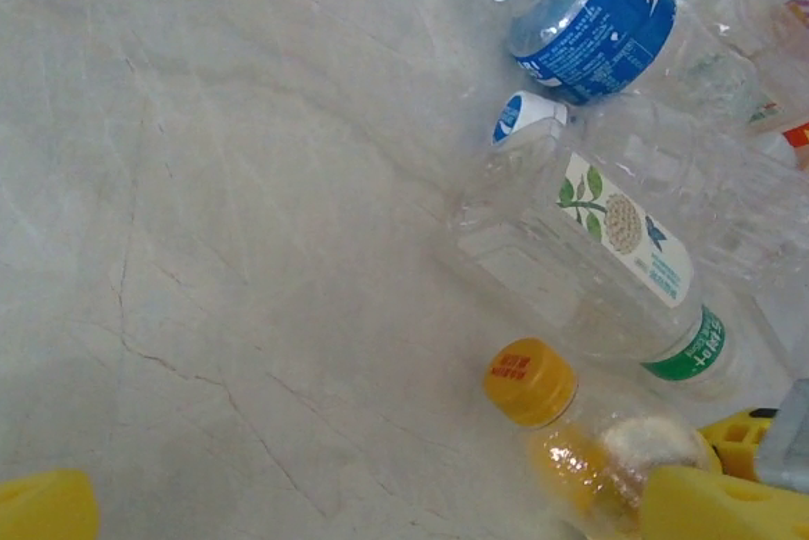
**Plotting raw top-origin pixel (x, y) centers on a standard y-up chart, which point sits nearer the chart's top, the green-banded bottle @ (607, 254) or the blue-labelled bottle @ (593, 14)?**
The green-banded bottle.

**Seen from the wrist camera, if the gripper carried a box over to the orange-capped bottle @ (579, 449), which way would the gripper move, right or left?**
Right.

**Picture a shutter sliding down over the image from the top. Which gets covered first: the blue-labelled bottle @ (593, 14) or the orange-capped bottle @ (579, 449)?**
The blue-labelled bottle.

